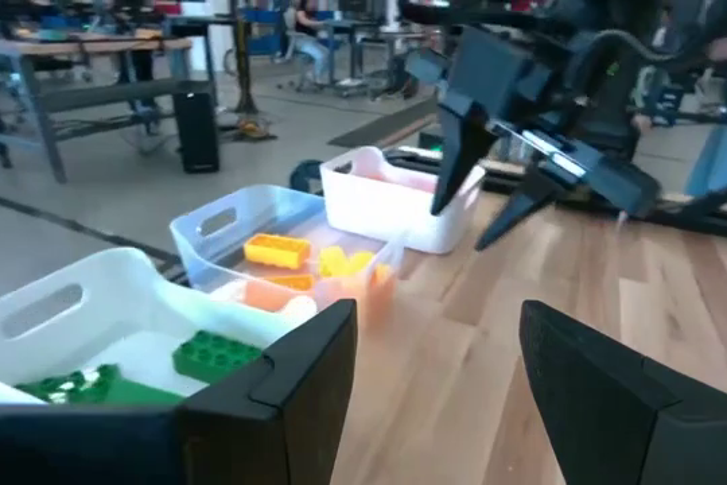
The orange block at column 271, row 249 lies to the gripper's left.
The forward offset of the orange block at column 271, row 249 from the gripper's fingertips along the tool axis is 355 millimetres.
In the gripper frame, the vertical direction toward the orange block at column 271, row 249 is down.
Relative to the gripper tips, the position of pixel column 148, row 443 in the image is lower.
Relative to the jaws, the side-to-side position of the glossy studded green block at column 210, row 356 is 162 millimetres left.
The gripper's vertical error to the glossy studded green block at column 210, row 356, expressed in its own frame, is 138 millimetres down.
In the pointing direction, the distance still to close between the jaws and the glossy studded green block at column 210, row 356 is 188 millimetres.
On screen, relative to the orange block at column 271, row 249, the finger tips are lower.
